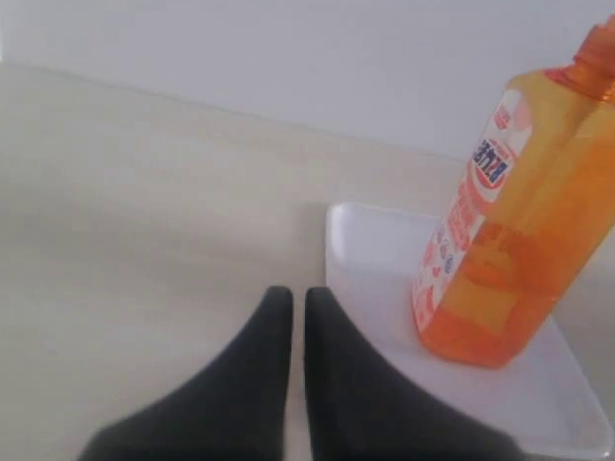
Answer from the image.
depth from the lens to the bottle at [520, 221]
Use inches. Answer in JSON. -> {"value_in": 11.9}
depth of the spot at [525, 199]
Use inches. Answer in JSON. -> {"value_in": 11.6}
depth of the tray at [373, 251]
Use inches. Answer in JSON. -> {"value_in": 18.3}
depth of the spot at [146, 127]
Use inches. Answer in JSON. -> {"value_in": 22.8}
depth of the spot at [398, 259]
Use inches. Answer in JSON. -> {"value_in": 18.1}
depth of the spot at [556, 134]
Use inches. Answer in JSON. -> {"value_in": 10.7}
